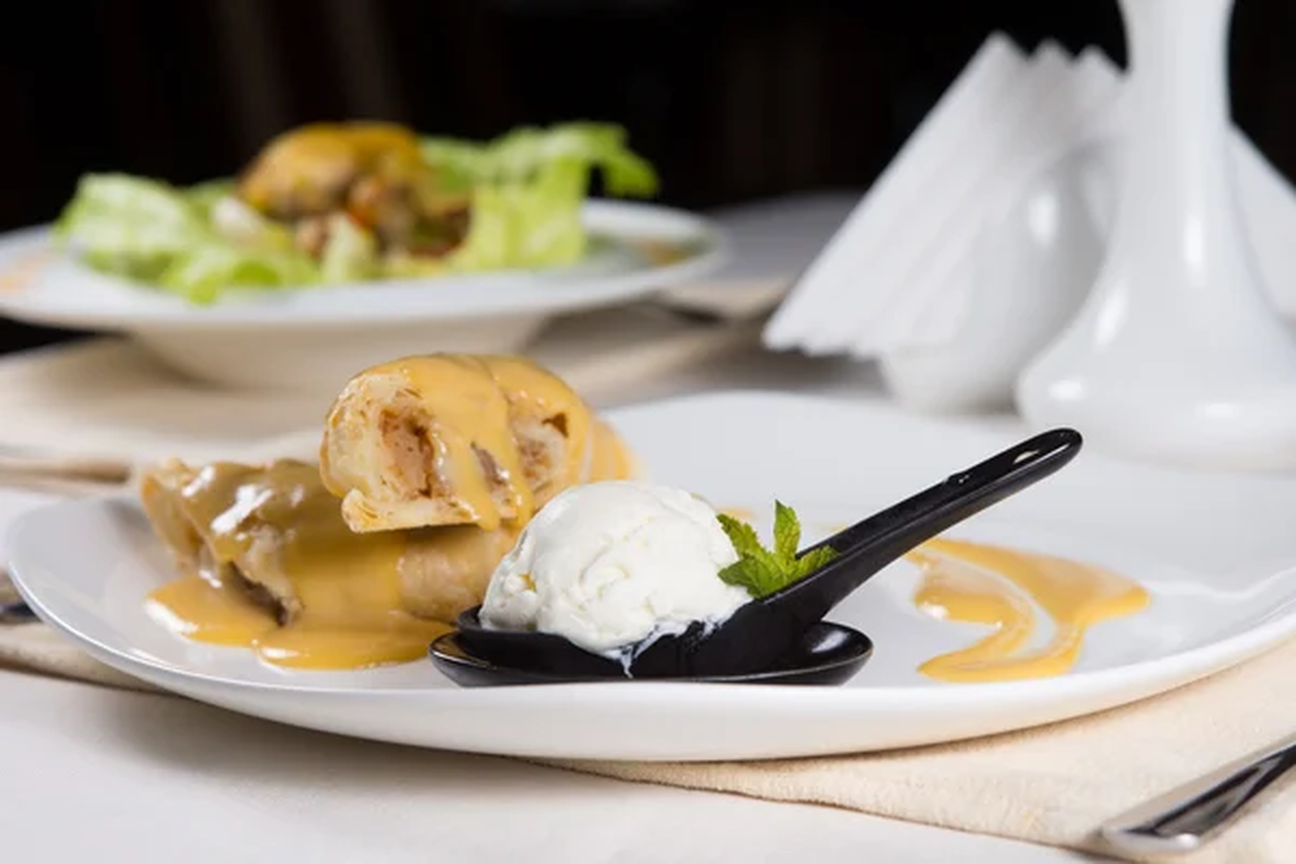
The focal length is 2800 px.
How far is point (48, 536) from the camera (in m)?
0.60
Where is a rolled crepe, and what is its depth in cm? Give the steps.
Location: (309, 547)
Endpoints: (145, 504), (482, 590)
Apparent size = √((482 - 145)² + (590 - 504)²) = 348 px
Real size ≈ 7.2 cm
Distance = focal length · real size / apparent size = 2800 · 7.2 / 348 = 57.9 cm
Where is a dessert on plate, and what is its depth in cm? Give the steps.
Location: (396, 521)
Endpoints: (154, 612), (590, 413)
Apparent size = √((590 - 154)² + (612 - 413)²) = 479 px
Real size ≈ 9.8 cm
Distance = focal length · real size / apparent size = 2800 · 9.8 / 479 = 57.3 cm
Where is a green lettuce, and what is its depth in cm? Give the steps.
Location: (266, 253)
Endpoints: (68, 245), (655, 184)
Apparent size = √((655 - 68)² + (245 - 184)²) = 590 px
Real size ≈ 20.4 cm
Distance = focal length · real size / apparent size = 2800 · 20.4 / 590 = 96.8 cm
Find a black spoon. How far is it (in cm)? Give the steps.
Location: (776, 612)
Endpoints: (471, 683), (1081, 443)
Apparent size = √((1081 - 471)² + (683 - 443)²) = 656 px
Real size ≈ 12.1 cm
Distance = focal length · real size / apparent size = 2800 · 12.1 / 656 = 51.6 cm
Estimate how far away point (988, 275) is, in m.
0.75
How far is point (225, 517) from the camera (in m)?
0.59
